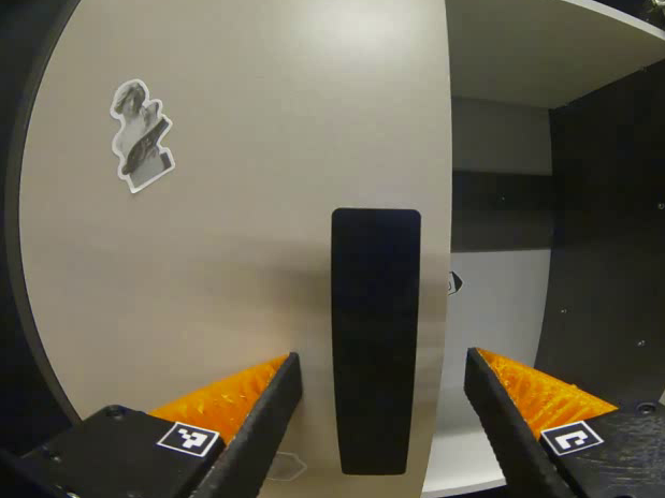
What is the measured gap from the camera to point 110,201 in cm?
14.1

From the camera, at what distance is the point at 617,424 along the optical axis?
0.190 ft

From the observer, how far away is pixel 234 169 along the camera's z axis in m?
0.137

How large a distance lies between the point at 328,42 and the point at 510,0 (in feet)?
0.508

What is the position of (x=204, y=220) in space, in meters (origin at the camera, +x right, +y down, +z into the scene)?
(-0.055, -0.012, 0.140)

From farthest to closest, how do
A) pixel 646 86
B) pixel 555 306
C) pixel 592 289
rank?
1. pixel 555 306
2. pixel 592 289
3. pixel 646 86

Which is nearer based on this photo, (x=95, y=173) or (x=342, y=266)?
(x=342, y=266)

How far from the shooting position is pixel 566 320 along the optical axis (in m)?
0.371

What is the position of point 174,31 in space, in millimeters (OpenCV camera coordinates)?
(-89, -120, 130)

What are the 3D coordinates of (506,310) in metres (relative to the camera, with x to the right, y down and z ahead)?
(0.237, 0.105, 0.429)

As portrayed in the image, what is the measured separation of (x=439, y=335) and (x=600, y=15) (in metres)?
0.277

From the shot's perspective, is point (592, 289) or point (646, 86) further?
point (592, 289)

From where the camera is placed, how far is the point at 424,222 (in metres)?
0.136

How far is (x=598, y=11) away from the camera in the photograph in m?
0.131

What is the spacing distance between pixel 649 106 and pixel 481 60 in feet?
0.587

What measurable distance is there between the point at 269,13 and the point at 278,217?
0.370 feet

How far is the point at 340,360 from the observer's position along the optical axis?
11.4 cm

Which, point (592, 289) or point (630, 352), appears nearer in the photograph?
point (630, 352)

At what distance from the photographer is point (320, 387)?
148mm

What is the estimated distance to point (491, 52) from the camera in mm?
239

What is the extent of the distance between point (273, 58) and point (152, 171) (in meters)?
0.079

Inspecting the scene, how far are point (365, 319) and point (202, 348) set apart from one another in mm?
86

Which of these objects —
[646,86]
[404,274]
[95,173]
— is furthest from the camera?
[646,86]
